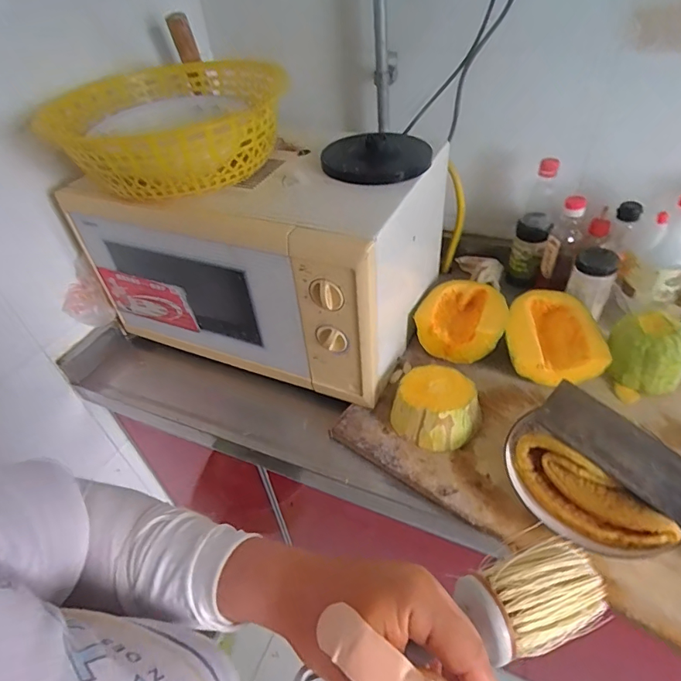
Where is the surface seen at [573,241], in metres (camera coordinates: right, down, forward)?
(0.402, -0.172, 0.786)

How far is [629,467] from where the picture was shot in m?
0.528

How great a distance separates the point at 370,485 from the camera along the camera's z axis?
61.9 cm

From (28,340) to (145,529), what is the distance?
1.739ft

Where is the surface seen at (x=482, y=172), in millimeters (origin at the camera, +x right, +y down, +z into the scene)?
(259, -306, 831)

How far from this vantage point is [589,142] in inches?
30.74

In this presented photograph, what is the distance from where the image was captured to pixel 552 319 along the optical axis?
74.4cm

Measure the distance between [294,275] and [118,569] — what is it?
1.184 feet

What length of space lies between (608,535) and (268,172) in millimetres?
626

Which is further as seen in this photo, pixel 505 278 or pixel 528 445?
pixel 505 278

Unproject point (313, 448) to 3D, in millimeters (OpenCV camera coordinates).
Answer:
(-39, 160, 672)

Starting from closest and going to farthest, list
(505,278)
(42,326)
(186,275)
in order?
(186,275)
(42,326)
(505,278)

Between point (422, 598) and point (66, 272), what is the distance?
732mm

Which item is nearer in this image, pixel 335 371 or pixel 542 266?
pixel 335 371

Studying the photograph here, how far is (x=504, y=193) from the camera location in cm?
86.3

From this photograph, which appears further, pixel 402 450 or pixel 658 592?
pixel 402 450

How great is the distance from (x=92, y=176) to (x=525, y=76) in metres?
0.647

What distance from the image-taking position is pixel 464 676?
233mm

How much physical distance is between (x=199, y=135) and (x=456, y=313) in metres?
0.494

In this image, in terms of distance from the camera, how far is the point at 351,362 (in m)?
0.631

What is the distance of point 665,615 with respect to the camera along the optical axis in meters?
0.465

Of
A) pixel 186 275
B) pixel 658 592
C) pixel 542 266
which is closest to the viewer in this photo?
pixel 658 592

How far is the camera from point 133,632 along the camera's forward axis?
10.11 inches
